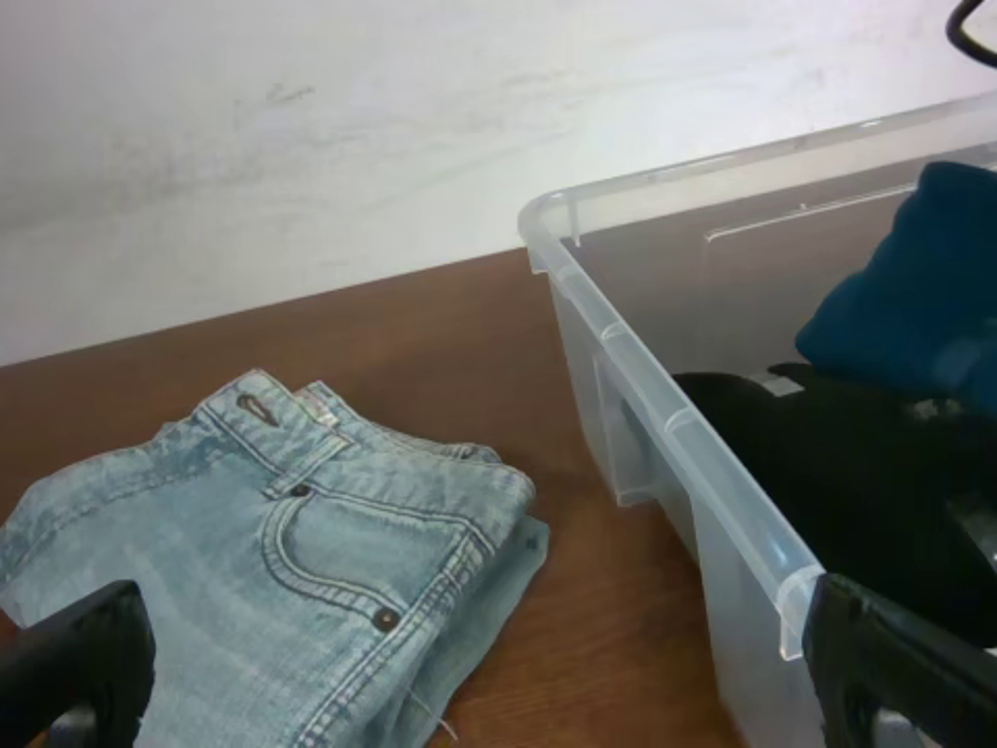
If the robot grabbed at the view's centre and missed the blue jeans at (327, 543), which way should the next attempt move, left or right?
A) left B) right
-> A
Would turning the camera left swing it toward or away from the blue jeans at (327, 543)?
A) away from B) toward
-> B
